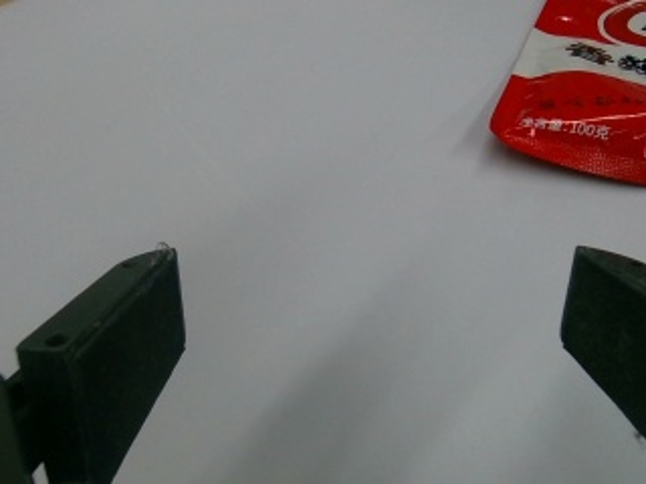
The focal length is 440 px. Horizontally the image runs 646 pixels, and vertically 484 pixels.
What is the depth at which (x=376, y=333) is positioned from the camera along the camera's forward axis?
0.162 metres

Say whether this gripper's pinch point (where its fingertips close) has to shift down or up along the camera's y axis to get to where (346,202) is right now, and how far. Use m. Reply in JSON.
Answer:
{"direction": "up", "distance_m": 0.025}

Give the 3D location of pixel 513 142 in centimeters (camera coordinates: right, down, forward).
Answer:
(8.7, -4.6, 20.0)

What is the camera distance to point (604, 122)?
0.192m

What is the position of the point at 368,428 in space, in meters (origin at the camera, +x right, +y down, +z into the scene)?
(0.015, 0.061, 0.143)

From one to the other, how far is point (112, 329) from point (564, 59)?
0.855ft

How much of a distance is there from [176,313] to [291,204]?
113 millimetres

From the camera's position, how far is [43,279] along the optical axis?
0.600ft

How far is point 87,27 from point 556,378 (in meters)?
0.346

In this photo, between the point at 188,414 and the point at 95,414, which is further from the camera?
the point at 188,414

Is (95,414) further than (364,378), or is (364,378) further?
(364,378)

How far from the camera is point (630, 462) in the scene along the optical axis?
13.3 centimetres

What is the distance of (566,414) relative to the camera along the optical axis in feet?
0.465

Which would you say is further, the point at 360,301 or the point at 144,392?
the point at 360,301

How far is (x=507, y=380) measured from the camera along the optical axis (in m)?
0.149

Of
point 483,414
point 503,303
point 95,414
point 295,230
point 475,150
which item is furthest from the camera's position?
point 475,150

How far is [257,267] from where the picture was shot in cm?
18.1

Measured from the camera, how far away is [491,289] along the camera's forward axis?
17.0cm

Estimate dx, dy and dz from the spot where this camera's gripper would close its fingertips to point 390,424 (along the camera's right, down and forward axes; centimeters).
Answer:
(1.2, 5.2, 2.9)

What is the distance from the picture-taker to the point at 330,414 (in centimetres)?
14.6

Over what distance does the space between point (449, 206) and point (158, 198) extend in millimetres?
134

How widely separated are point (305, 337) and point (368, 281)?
3.4cm

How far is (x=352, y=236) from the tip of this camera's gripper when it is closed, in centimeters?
7.5

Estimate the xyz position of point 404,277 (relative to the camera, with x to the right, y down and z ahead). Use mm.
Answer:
(33, 14, 175)

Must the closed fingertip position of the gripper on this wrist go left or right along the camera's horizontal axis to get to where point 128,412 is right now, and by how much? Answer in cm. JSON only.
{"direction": "left", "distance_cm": 4.4}

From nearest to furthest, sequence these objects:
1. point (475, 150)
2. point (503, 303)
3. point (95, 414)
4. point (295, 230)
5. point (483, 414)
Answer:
point (95, 414) → point (483, 414) → point (503, 303) → point (295, 230) → point (475, 150)

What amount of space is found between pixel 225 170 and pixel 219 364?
9.8cm
